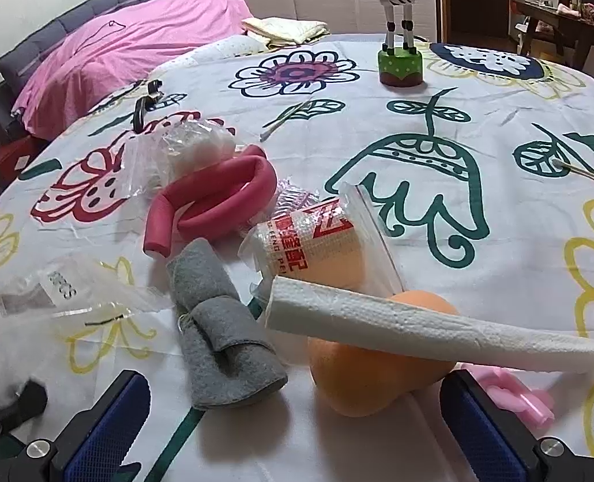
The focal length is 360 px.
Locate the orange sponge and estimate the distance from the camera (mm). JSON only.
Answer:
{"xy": [369, 376], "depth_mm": 96}

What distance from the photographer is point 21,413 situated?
0.350 ft

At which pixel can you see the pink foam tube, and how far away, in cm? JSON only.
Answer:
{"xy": [217, 204], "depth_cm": 19.1}

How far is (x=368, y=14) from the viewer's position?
2940 millimetres

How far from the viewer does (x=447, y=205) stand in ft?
0.601

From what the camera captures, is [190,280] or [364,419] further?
[190,280]

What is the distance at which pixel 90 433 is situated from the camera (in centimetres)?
6.6

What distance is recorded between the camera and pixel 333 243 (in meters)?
0.131

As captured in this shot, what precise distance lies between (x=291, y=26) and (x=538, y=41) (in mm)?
1884

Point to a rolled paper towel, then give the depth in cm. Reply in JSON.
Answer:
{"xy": [432, 325], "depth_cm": 8.7}

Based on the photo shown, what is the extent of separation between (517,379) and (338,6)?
3769 mm

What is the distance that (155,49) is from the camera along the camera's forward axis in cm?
140.5

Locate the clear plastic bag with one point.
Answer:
[64, 296]

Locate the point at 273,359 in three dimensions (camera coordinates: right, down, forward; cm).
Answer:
(-0.8, 4.0, 11.6)

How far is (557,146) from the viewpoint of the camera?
21.6 cm

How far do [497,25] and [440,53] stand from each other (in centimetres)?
466.9

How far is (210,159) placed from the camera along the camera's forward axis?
0.622 ft

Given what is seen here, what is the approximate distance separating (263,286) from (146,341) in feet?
0.211

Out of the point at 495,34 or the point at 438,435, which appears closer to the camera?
the point at 438,435

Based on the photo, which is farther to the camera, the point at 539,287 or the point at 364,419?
the point at 539,287

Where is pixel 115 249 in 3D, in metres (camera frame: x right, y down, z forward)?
(-0.112, 0.004, 0.200)
